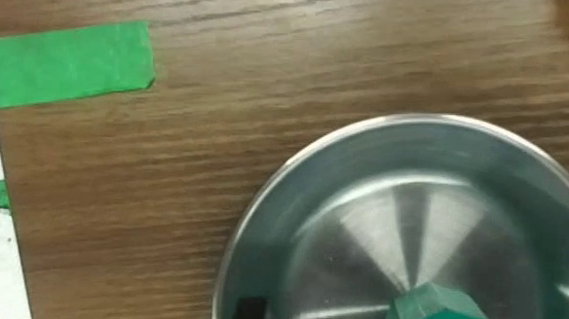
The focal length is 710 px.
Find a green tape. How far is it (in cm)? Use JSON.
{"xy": [87, 61], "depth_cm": 25.4}
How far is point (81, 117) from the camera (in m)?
0.257
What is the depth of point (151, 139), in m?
0.259
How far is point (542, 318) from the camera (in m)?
0.256
